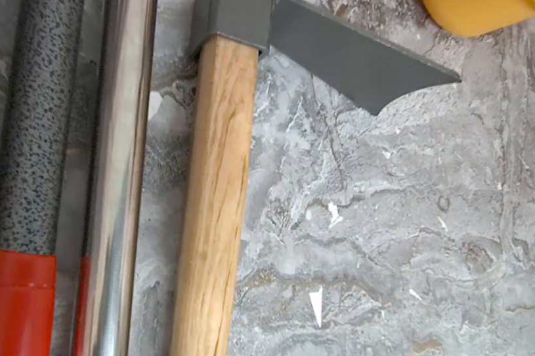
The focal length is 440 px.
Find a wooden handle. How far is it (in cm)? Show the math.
Location: (228, 61)
Edge pixels: (174, 315), (230, 322)
Span in the image = √((230 - 174)² + (322 - 315)²) = 56 px
Actual span ≈ 2.4 cm
Depth = focal length × actual span / span in the image = 440 × 2.4 / 56 = 18.9 cm
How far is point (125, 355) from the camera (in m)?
0.165
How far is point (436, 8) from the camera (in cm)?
28.8
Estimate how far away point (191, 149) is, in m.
0.193
